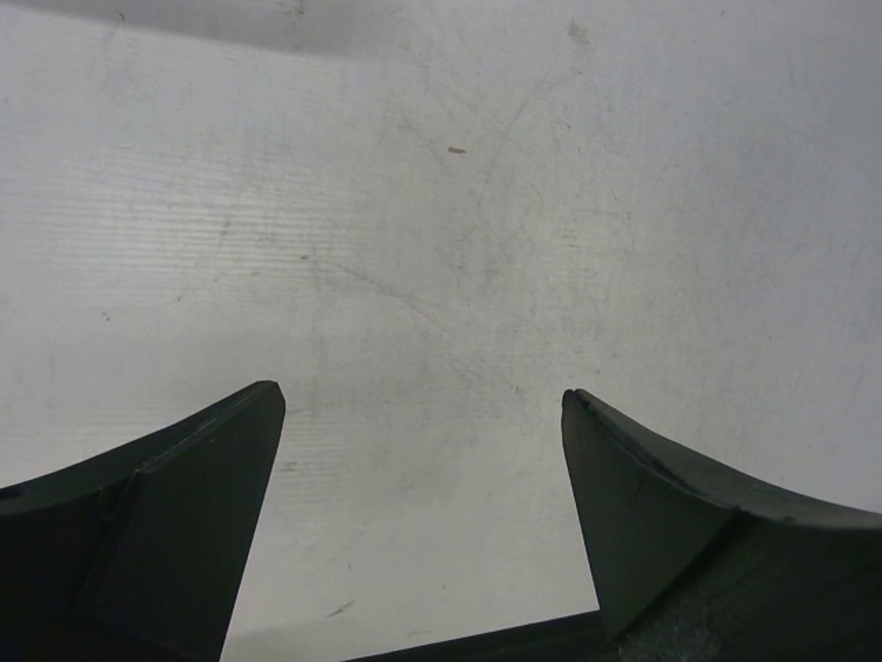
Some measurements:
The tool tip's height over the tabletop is 20.2 cm.
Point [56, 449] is 0.0 cm above the tabletop.
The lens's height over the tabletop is 34.1 cm.
